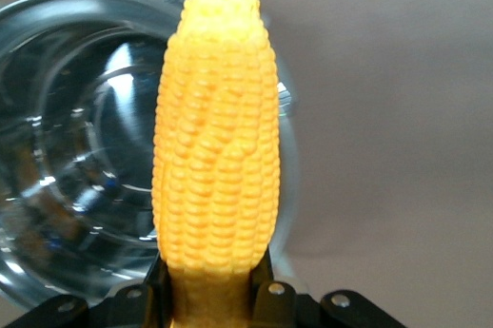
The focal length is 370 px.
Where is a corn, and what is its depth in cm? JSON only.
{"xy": [216, 128], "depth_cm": 11.4}
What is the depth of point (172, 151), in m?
0.12
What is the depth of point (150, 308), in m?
0.11
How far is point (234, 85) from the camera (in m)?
0.11
